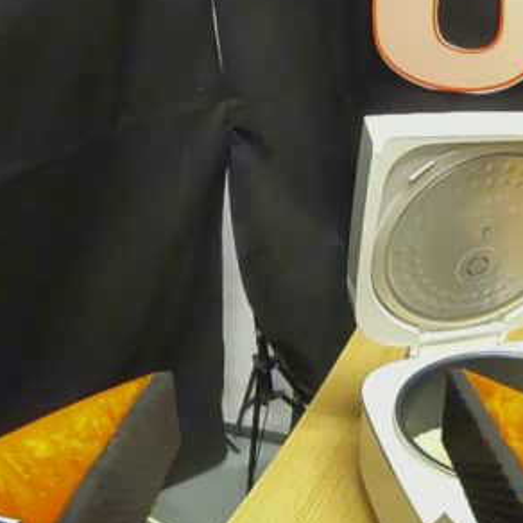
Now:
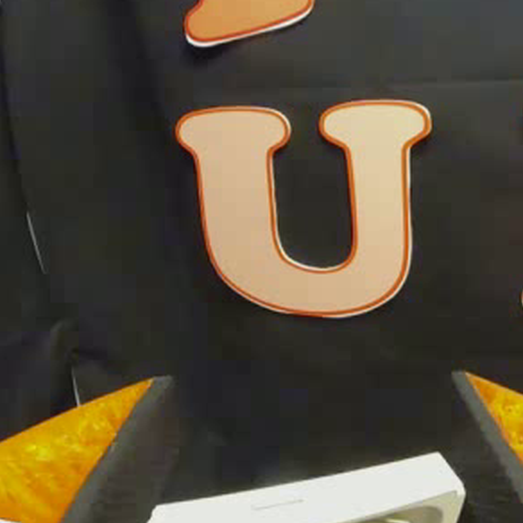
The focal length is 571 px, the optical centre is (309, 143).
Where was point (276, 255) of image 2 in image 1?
[433, 36]
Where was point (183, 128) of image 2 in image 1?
out of view
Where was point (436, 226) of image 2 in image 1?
out of view
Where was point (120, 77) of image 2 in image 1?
out of view
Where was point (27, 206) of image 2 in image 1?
[210, 5]
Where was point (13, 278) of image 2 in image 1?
[195, 60]
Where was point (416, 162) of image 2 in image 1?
out of view
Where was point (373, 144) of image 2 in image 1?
out of view
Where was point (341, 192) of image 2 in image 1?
out of view
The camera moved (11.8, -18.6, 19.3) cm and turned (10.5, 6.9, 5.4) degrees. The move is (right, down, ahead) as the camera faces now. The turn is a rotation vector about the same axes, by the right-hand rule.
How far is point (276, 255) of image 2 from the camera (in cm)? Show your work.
Same point in image 1: (433, 36)
Lens distortion: too large to triangulate
Depth by eye ≈ 68.5 cm
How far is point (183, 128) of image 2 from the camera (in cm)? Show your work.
Same point in image 1: out of view, so can't triangulate
Depth by eye ≈ 70.8 cm
